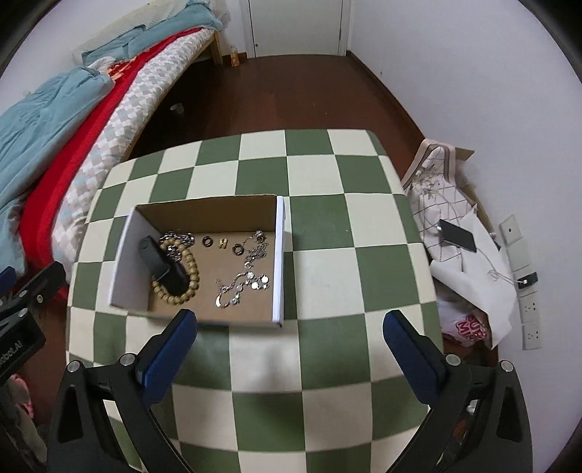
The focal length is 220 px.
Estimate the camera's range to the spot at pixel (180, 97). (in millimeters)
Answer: Roughly 1218 mm
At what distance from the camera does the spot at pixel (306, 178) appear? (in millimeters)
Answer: Roughly 303 mm
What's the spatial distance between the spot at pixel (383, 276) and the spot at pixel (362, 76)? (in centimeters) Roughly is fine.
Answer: Roughly 176 cm
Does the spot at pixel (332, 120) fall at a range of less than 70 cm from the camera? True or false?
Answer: False
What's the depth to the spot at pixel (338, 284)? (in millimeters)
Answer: Roughly 243 mm
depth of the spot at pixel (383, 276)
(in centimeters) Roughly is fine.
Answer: Roughly 24 cm
